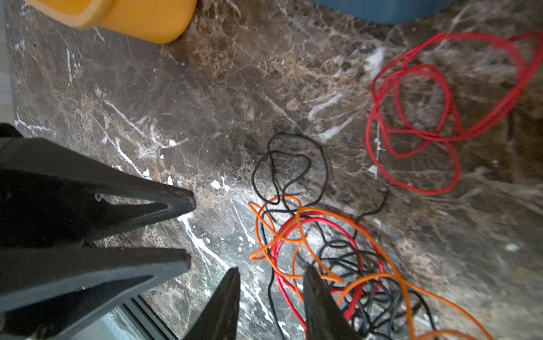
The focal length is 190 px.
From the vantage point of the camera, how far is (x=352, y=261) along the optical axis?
13.2 centimetres

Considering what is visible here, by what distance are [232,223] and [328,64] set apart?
0.464 feet

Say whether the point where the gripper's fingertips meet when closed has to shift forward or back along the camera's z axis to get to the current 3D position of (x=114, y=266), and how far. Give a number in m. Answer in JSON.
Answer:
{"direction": "back", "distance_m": 0.019}

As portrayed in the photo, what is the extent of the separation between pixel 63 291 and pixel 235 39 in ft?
0.53

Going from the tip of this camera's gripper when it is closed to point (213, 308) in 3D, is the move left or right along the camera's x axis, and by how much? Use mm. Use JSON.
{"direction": "left", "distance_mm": 20}

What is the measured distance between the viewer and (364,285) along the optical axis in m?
0.13

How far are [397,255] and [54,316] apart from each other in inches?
7.12

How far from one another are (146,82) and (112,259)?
17.8cm

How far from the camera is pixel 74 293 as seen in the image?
0.302 feet

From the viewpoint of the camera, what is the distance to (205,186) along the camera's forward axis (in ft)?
0.60

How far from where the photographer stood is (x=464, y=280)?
0.352 ft

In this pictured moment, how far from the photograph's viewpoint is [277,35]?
130 millimetres

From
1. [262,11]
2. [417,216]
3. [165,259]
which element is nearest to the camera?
[165,259]

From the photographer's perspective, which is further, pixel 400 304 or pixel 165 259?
pixel 400 304

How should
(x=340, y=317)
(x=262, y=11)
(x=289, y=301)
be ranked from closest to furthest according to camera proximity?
(x=340, y=317), (x=262, y=11), (x=289, y=301)

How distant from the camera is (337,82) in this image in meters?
0.12

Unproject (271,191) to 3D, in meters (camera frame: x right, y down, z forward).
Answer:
(0.000, 0.017, 0.152)

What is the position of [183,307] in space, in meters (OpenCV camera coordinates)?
(-0.107, 0.158, 0.230)

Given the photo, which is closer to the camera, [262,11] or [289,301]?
[262,11]

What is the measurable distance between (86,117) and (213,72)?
225 mm

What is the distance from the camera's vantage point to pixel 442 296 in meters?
0.11

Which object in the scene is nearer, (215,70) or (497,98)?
(497,98)

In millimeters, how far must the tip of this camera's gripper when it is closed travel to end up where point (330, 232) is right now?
60

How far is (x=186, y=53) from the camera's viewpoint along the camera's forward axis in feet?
0.55

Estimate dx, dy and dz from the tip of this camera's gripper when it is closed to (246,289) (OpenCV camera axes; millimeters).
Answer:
(-23, 58, 86)

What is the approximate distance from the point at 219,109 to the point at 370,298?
6.71 inches

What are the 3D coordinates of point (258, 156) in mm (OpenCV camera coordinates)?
(-11, -9, 152)
